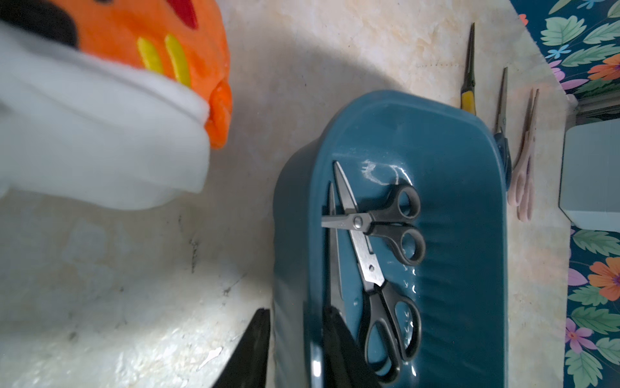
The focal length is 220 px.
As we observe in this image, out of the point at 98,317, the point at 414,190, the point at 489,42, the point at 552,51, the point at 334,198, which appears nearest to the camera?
the point at 98,317

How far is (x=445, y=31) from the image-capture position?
0.783 feet

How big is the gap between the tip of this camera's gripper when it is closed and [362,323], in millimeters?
82

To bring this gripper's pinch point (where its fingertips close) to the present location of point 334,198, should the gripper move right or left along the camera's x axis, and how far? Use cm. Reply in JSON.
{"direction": "right", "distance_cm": 2.2}

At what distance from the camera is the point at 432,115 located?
117 millimetres

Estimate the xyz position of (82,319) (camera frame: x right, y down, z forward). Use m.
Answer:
(-0.096, 0.052, 0.096)

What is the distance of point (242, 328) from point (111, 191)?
103mm

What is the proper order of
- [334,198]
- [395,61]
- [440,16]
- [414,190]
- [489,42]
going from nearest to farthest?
1. [334,198]
2. [414,190]
3. [395,61]
4. [440,16]
5. [489,42]

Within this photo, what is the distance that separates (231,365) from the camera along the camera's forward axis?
6.4cm

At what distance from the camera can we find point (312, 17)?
0.503 ft

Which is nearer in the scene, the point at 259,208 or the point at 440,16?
the point at 259,208

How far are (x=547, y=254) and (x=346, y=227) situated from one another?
20.16 inches

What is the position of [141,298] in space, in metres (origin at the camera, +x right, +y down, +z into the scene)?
(-0.077, 0.047, 0.106)

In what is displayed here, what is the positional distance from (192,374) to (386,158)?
17.5 cm

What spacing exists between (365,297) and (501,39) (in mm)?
397

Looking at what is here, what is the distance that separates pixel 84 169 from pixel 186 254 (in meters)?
0.070

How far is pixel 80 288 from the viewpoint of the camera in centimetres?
9.5

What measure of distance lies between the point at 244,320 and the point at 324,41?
0.185 meters

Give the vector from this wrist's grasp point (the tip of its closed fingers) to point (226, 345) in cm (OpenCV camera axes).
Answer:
(-4.2, 3.1, 3.0)

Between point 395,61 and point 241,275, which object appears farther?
point 395,61

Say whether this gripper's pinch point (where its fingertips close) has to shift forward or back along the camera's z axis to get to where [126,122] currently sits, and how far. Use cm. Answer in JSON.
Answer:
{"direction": "back", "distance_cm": 3.9}

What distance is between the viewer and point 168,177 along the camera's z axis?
0.066m

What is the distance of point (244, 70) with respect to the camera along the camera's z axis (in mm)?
130

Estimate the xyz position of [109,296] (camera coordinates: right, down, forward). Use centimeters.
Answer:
(-8.8, 4.4, 10.0)

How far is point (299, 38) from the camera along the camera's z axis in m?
0.148

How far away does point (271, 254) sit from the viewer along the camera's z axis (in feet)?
0.453

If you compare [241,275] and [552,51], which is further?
[552,51]
